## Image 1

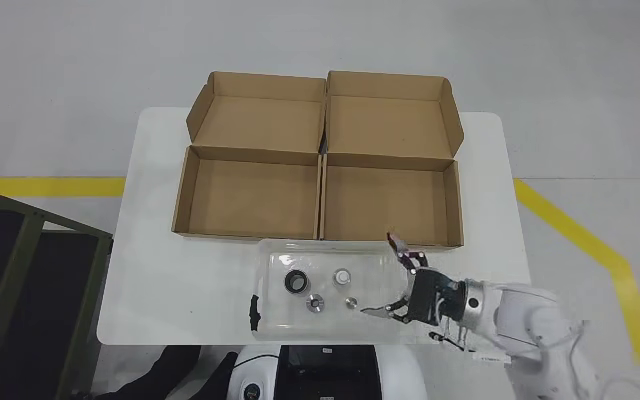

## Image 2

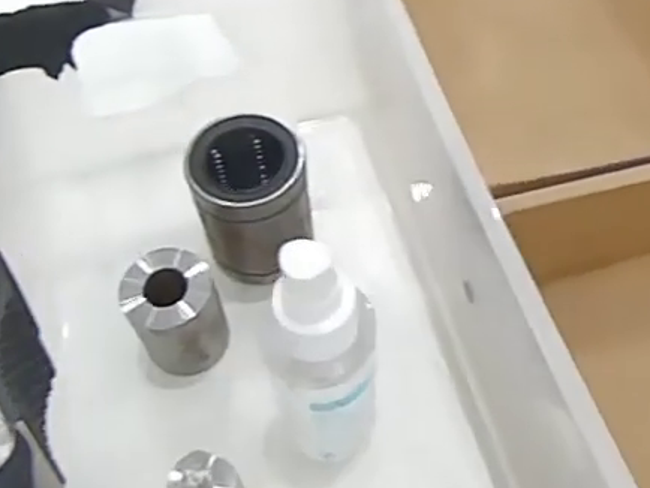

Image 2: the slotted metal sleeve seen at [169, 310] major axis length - 5.8 centimeters
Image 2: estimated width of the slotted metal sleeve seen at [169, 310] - 3.5 centimeters
